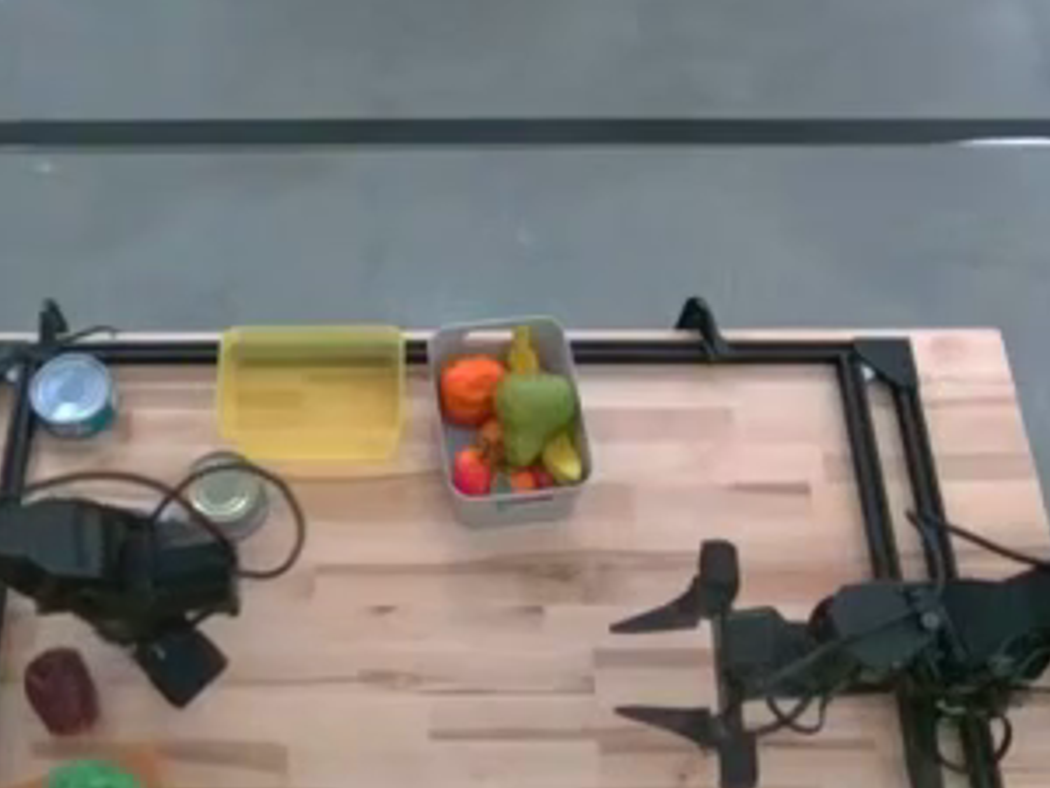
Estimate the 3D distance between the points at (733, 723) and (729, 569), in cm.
11.6
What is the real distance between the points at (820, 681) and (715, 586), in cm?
10.2
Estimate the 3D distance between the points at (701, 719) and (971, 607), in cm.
21.0
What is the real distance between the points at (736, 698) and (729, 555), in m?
0.109
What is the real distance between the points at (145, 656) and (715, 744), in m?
0.488
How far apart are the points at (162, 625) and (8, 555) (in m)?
0.230
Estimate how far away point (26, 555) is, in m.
0.765
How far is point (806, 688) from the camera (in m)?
0.826
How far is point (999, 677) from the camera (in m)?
0.877
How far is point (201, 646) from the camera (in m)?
0.957
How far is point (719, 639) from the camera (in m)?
0.862
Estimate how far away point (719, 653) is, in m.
0.858
